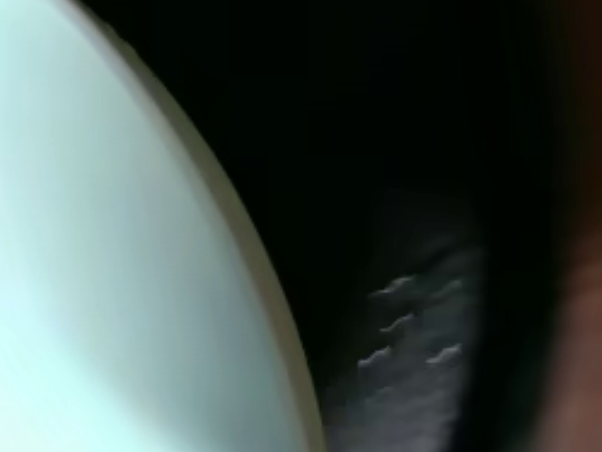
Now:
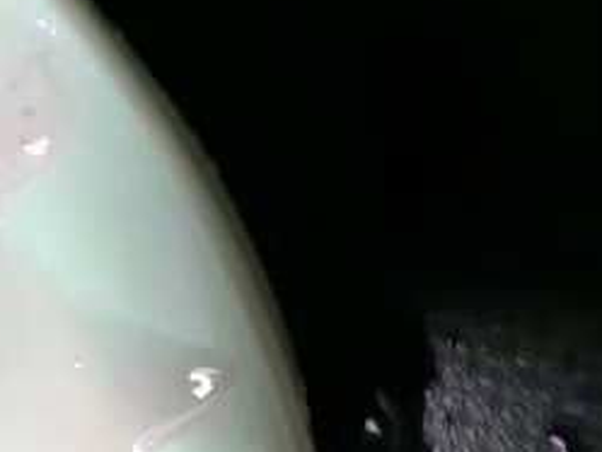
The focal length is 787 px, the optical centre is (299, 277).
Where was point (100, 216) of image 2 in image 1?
out of view
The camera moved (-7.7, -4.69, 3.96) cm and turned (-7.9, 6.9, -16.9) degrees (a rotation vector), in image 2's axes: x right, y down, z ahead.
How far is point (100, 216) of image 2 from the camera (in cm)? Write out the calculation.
In image 1: out of view, so can't triangulate
Estimated depth ≈ 9.8 cm
